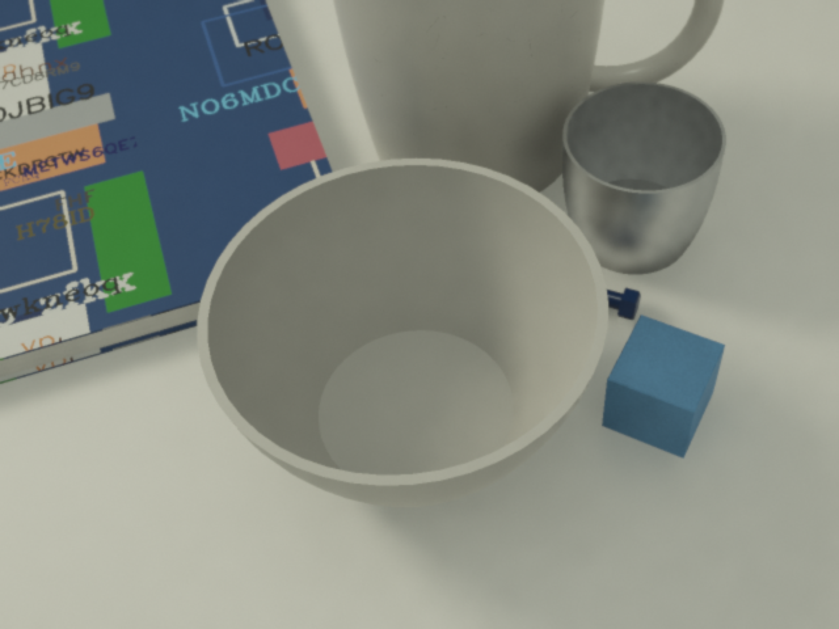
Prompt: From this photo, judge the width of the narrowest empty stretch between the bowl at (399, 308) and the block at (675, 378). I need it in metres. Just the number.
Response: 0.011

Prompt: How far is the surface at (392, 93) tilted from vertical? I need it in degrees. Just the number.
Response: 4

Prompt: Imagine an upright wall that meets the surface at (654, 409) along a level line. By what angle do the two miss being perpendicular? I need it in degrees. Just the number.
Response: 90

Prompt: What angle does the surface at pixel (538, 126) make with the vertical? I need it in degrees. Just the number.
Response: 6

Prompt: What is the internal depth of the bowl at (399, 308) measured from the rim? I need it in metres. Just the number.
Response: 0.054

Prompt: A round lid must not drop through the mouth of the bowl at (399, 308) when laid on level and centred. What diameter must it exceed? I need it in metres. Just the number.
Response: 0.108

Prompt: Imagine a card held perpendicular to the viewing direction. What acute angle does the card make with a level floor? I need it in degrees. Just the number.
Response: 38

